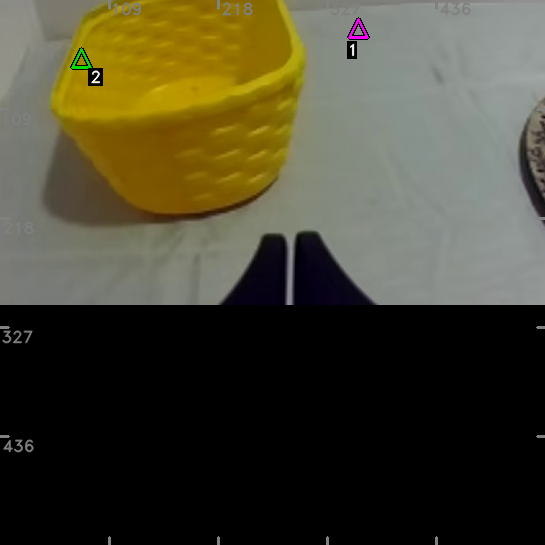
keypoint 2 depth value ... 426 mm
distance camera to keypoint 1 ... 630 mm
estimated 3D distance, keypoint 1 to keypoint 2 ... 361 mm
